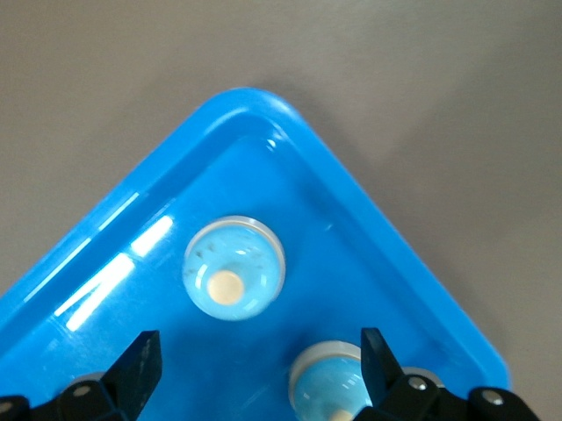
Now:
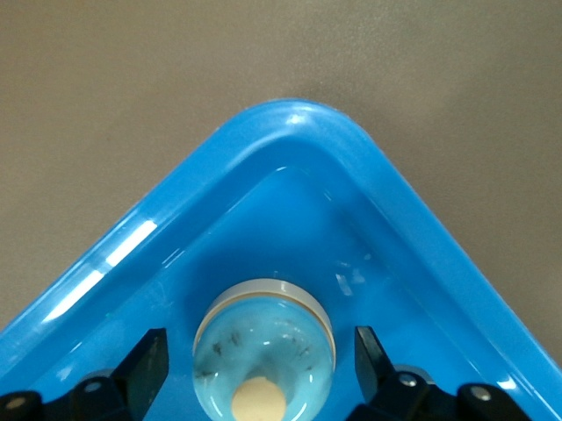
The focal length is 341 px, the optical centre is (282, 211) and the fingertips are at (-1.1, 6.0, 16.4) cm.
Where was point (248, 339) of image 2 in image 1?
[221, 248]
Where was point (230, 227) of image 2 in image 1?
[208, 180]
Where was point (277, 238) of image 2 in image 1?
[243, 187]
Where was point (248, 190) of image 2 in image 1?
[222, 153]
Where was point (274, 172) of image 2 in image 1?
[239, 140]
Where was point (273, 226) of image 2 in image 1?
[240, 179]
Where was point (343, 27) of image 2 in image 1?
[289, 37]
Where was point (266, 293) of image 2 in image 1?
[235, 223]
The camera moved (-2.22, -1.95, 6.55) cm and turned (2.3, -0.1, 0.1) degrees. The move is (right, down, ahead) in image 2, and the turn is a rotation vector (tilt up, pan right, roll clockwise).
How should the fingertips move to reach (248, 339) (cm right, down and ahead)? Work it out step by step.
Same point in image 1: (221, 248)
Lens distortion: small
With the camera's turn undone = (221, 248) rotated by (-2.3, 0.1, -0.1) degrees = (221, 262)
Parallax in y = 262 − 339 = -77 px
Pixels from centre = 262 − 211 = 51 px
Depth = (focal length × move down − pixels from centre × move ahead) / parallax = (341 × (-1.95) − 51 × 6.55) / (-77) = (-664.95 − 334.05) / (-77) = -999 / (-77) = 13.0 cm
Right of the camera = (x − centre x) × depth / focal length = (248 − 282) × 13.0 / 341 = -1.3 cm
Down from the camera = (y − centre y) × depth / focal length = (339 − 211) × 13.0 / 341 = 4.9 cm
From the fingertips = (right, down, depth) − fingertips = (-1.3, 4.9, 13.0) − (-1.1, 6.0, 16.4) = (-0.2, -1.1, -3.4) cm
Would closing now pinch that exact spot? maybe
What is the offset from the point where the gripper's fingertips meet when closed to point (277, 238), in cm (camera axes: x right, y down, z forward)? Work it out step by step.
Same point in image 1: (243, 187)
Lens distortion: small
With the camera's turn undone = (243, 187) rotated by (-2.3, 0.1, -0.1) degrees = (244, 201)
Parallax in y = 201 − 238 = -37 px
Pixels from centre = 201 − 211 = -10 px
Depth = (focal length × move down − pixels from centre × move ahead) / parallax = (341 × (-1.95) − (-10) × 6.55) / (-37) = (-664.95 − (-65.5)) / (-37) = -599.45 / (-37) = 16.2 cm
Right of the camera = (x − centre x) × depth / focal length = (277 − 282) × 16.2 / 341 = -0.2 cm
Down from the camera = (y − centre y) × depth / focal length = (238 − 211) × 16.2 / 341 = 1.3 cm
From the fingertips = (right, down, depth) − fingertips = (-0.2, 1.3, 16.2) − (-1.1, 6.0, 16.4) = (0.9, -4.7, -0.2) cm
Would closing now pinch that exact spot? no
